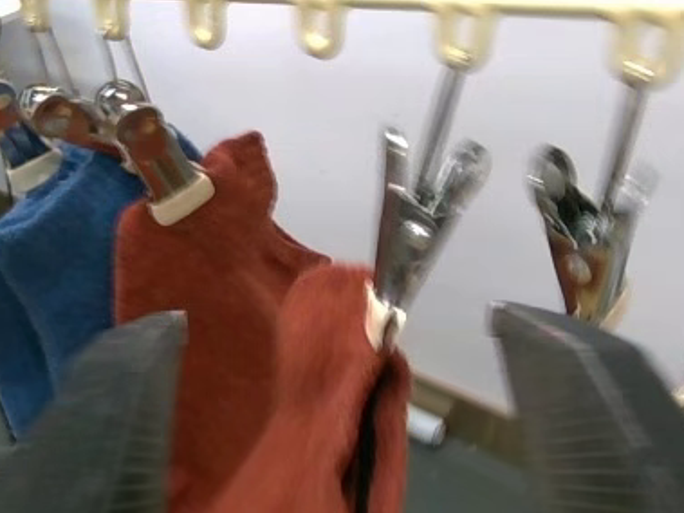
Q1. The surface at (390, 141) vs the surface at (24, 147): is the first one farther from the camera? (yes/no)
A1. no

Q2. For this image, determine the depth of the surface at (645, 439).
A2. Its depth is about 7 centimetres.

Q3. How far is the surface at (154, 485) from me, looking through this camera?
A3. Somewhere near 7 centimetres.

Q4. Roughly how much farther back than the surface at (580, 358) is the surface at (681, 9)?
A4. Close to 7 centimetres.

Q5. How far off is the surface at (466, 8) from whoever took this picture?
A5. Close to 18 centimetres.

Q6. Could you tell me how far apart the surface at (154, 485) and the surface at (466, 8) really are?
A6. 15 centimetres or so.

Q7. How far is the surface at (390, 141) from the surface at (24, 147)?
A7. I'd say 15 centimetres.

